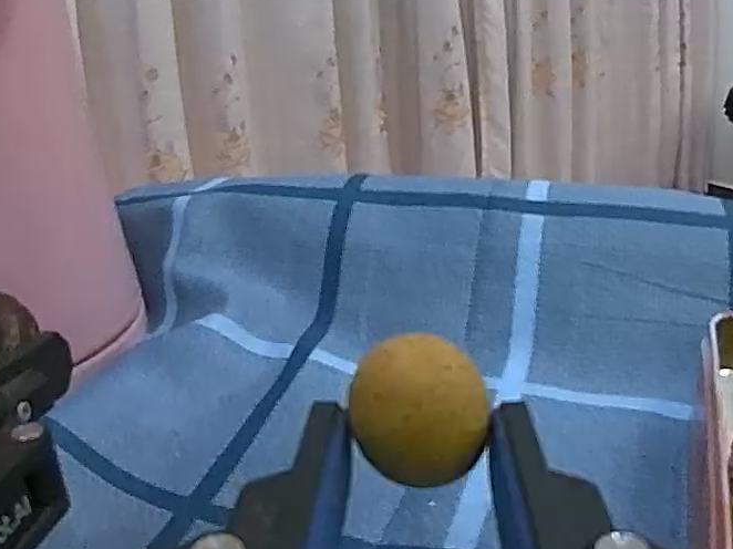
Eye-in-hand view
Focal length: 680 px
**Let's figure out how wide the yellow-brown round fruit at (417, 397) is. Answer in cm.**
2.4cm

